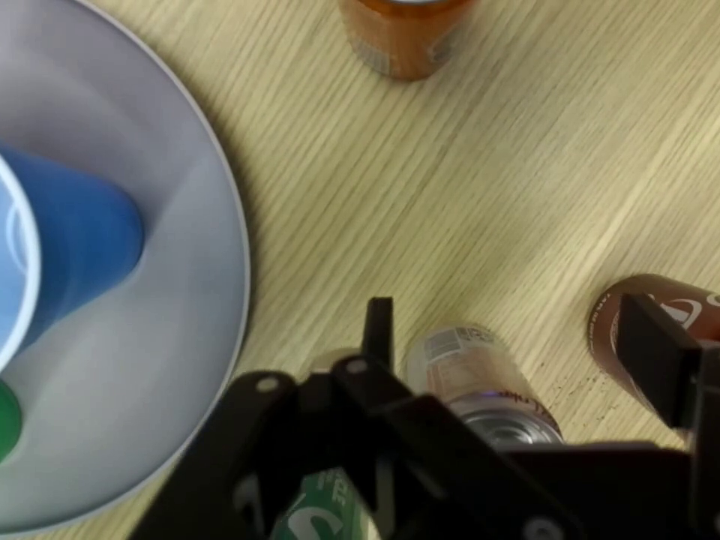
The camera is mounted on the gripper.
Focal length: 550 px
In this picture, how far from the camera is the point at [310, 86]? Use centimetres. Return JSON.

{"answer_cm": 26.2}

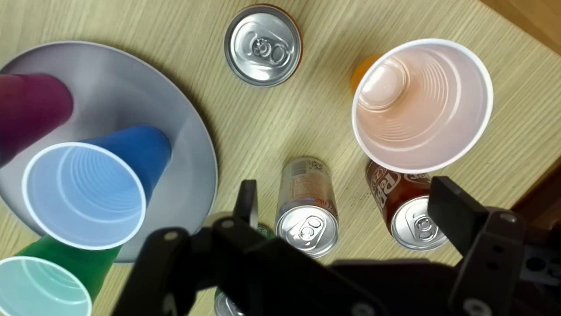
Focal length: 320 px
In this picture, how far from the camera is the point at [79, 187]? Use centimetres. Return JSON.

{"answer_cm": 29.5}

